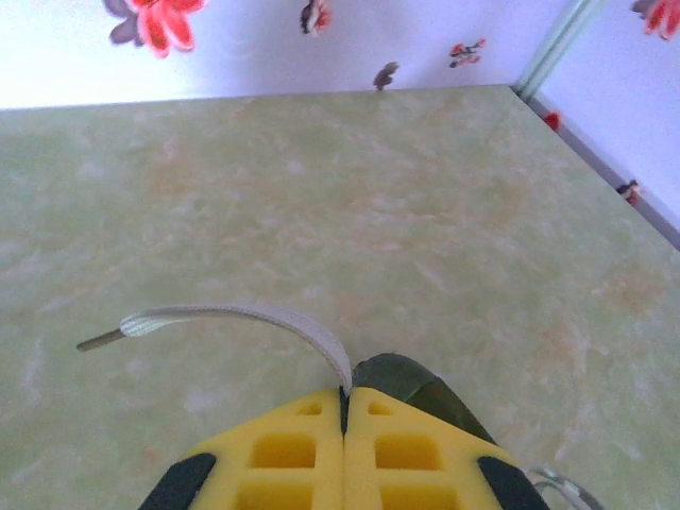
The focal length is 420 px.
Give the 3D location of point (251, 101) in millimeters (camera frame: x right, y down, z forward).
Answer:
(-101, -175, 474)

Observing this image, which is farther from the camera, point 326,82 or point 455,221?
point 326,82

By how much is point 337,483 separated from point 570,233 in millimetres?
535

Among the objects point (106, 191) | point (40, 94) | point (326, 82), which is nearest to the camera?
point (106, 191)

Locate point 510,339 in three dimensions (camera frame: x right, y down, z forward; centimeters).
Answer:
(15.6, 7.7, 38.0)

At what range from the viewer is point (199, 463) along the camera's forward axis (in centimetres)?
6.1

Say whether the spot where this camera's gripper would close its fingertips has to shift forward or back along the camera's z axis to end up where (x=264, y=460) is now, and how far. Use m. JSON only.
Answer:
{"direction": "back", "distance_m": 0.024}

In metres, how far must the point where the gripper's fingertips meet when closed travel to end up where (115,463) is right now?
0.212

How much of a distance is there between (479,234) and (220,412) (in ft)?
1.053

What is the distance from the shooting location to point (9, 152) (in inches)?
13.33

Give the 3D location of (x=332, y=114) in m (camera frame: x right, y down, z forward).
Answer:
(-0.010, -0.171, 0.506)

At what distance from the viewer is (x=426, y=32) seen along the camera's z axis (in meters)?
0.536

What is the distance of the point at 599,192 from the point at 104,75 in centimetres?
62.8

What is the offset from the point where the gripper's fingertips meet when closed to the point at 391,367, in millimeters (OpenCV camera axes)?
(34, 47, 189)

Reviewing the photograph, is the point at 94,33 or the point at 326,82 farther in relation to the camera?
the point at 326,82

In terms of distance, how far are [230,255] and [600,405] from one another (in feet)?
1.142

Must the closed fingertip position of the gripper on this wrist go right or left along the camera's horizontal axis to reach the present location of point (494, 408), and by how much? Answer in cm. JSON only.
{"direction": "right", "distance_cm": 12.2}

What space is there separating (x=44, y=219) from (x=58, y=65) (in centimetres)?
14.6

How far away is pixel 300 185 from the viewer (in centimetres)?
41.7

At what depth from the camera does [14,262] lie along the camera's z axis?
287 mm

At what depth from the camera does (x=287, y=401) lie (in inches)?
11.31

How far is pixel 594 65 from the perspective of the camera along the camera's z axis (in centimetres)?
64.7

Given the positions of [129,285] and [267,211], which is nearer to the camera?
[129,285]

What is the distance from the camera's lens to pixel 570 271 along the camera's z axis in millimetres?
464

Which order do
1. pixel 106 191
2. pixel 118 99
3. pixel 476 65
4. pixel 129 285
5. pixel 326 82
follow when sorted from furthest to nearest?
pixel 476 65
pixel 326 82
pixel 118 99
pixel 106 191
pixel 129 285

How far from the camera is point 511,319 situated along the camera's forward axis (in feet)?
1.297

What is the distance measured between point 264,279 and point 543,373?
258mm
